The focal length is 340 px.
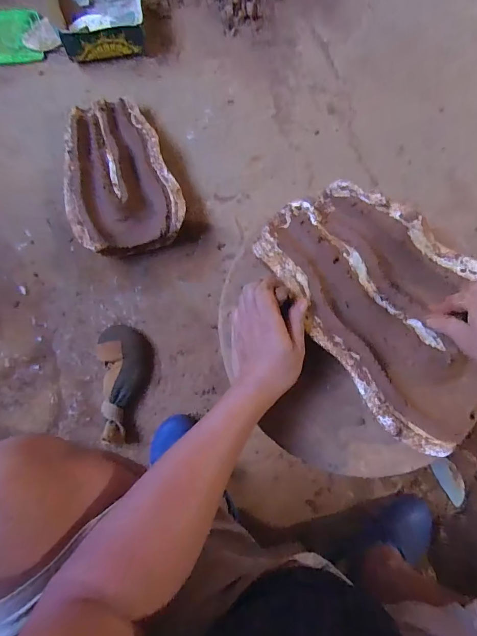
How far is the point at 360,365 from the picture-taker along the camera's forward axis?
0.42 metres

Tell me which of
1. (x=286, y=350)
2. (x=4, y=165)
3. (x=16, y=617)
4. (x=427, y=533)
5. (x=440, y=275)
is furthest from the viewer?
(x=4, y=165)

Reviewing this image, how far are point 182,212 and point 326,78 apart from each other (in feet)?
1.69

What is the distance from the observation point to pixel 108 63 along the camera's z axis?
2.590 ft

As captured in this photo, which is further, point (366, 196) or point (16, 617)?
point (366, 196)

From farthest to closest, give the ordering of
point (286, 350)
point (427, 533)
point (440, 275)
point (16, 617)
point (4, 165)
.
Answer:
point (4, 165)
point (427, 533)
point (440, 275)
point (286, 350)
point (16, 617)

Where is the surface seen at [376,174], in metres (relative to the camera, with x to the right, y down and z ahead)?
(0.335, -0.349, 0.826)

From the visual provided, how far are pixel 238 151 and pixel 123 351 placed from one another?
0.53 metres

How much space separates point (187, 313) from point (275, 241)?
14.31 inches

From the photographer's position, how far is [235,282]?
1.528 feet

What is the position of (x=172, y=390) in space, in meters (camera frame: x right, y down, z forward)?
(-0.139, 0.153, 0.721)

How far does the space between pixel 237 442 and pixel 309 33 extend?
993mm

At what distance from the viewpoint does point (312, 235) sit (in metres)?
0.43

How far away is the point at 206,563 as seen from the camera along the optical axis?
375 millimetres

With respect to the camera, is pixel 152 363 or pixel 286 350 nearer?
pixel 286 350

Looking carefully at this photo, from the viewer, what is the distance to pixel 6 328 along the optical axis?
71.2cm

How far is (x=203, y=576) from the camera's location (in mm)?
368

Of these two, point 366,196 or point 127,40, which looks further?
point 127,40

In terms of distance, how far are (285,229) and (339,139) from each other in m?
0.55

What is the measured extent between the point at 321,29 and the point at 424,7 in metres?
0.29

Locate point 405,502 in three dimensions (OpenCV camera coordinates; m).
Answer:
(0.321, 0.356, 0.656)

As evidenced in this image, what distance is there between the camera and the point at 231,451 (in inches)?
14.18

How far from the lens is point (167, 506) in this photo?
30.0 cm
